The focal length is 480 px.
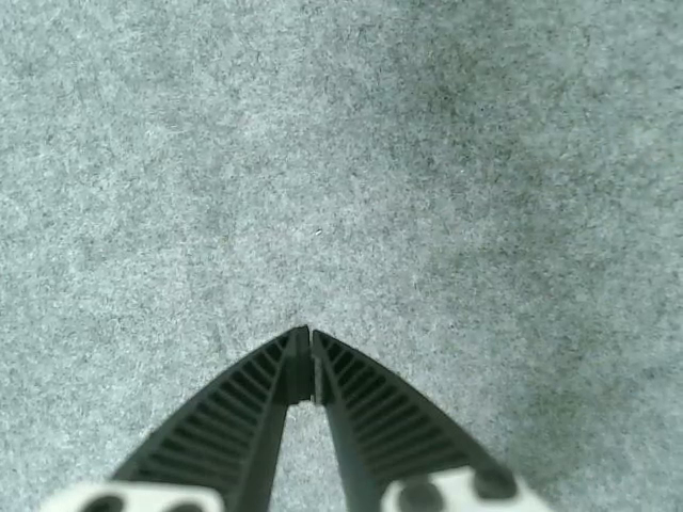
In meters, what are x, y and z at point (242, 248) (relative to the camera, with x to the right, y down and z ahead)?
(-0.051, -0.005, 0.254)

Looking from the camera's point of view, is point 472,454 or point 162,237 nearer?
point 472,454

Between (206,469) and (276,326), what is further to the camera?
(276,326)

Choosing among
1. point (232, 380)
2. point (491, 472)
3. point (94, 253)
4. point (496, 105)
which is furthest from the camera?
point (94, 253)

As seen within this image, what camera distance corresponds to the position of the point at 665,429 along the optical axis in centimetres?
24.9

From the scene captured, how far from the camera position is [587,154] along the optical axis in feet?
0.77

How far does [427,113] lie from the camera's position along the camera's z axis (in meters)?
0.24

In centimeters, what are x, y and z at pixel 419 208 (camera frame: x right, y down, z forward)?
(4.0, -2.4, 24.4)

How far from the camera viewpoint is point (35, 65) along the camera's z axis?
251 mm

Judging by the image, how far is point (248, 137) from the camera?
0.812ft

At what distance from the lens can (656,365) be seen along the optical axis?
245 millimetres

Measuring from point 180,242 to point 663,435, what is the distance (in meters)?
0.27

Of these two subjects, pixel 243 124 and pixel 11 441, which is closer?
pixel 243 124

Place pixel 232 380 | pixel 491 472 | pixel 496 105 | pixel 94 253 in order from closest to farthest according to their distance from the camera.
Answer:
pixel 491 472 → pixel 232 380 → pixel 496 105 → pixel 94 253

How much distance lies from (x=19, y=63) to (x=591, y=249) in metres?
0.31

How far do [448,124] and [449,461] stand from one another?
189mm

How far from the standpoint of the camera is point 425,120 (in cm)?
23.9

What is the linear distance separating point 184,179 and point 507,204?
0.17 meters

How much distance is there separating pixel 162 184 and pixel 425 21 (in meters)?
0.15

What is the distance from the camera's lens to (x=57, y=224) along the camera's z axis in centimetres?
26.0

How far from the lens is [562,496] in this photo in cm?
25.7

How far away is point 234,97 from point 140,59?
0.05 meters

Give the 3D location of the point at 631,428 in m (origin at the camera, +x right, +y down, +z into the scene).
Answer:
(0.151, 0.089, 0.250)
